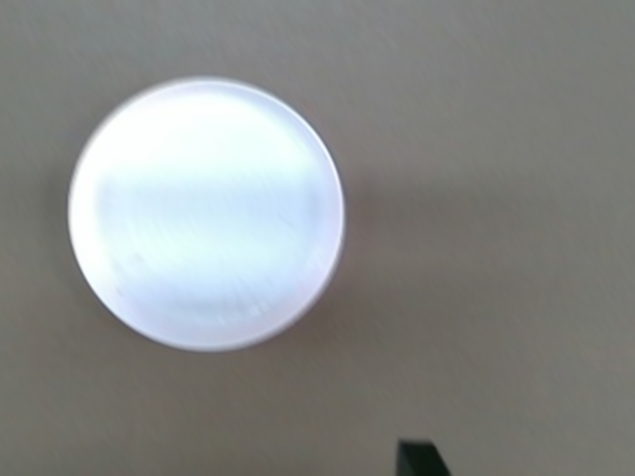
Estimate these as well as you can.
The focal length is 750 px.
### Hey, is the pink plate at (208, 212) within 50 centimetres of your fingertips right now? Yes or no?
yes

